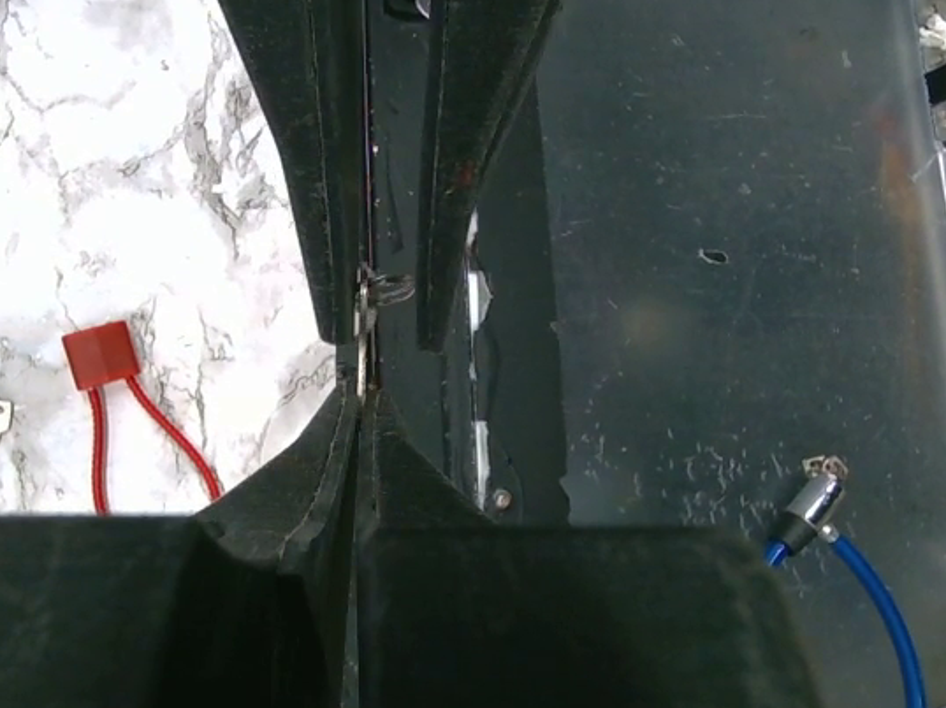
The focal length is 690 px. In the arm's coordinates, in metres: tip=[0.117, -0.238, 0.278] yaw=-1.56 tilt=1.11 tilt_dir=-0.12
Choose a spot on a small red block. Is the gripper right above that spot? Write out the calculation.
Small red block: at (99, 352)
Going straight down, the gripper lands at: (266, 451)
Gap right in the image: about -0.090 m
Gap up in the image: about 0.050 m
Image right, in the arm's axes = (cos(yaw), sin(yaw)) = (cos(-1.56), sin(-1.56)) = (0.011, -1.000)
Image up, in the arm's axes = (-sin(yaw), cos(yaw)) = (1.000, 0.011)
Move = gap right * image right + gap up * image up = -0.090 * (0.011, -1.000) + 0.050 * (1.000, 0.011) = (0.049, 0.091) m
Goal = tip + move = (0.117, -0.238) + (0.049, 0.091) = (0.166, -0.147) m
Length of the move = sqrt(0.049^2 + 0.091^2) = 0.103 m
Lined up (within 0.02 m)? 0.103 >= 0.02, so no
